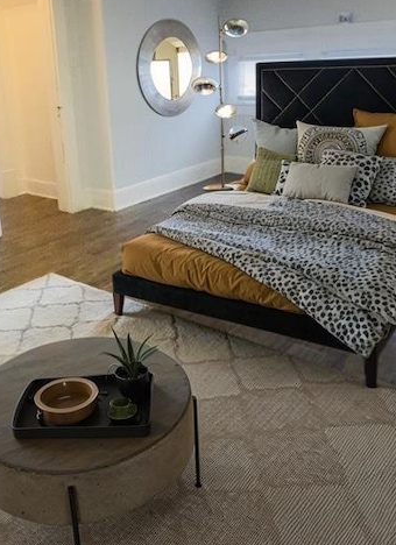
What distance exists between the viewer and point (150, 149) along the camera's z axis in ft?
21.5

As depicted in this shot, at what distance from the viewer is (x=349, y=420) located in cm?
260

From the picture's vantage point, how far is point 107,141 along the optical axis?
601 centimetres

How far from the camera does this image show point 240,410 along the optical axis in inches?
105

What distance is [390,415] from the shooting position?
2644mm

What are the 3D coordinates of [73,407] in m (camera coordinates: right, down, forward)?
(-0.38, 0.41, 1.85)

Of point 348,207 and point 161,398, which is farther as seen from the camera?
point 348,207

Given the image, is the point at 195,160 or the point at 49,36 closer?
the point at 49,36

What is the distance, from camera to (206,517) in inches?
80.2

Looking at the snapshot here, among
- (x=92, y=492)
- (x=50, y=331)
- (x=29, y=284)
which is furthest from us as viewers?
(x=29, y=284)

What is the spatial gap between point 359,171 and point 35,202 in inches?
148

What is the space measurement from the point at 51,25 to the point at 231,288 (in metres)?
3.66

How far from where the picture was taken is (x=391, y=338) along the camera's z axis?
10.9ft

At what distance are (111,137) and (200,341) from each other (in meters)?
3.23

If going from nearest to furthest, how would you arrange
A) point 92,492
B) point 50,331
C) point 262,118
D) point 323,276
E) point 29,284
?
point 92,492
point 323,276
point 50,331
point 29,284
point 262,118

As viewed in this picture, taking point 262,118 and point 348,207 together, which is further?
point 262,118

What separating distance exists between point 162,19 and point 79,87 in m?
1.12

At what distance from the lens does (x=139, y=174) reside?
6430mm

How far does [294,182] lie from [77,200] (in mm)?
2686

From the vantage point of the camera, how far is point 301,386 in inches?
113

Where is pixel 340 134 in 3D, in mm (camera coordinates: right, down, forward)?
(924, -888, 4380)

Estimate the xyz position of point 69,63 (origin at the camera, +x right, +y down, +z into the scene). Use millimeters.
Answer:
(-1182, -1875, 5855)

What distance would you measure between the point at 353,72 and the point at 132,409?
3.88m
